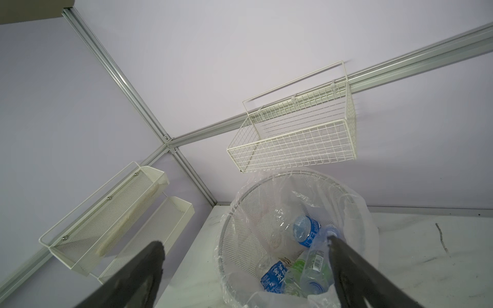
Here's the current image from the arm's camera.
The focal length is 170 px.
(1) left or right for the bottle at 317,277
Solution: Right for the bottle at 317,277.
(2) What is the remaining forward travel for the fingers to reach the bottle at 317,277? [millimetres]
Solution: That'd be 91 millimetres.
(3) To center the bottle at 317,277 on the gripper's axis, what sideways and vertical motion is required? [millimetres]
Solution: Go 115 millimetres to the right and 198 millimetres down.
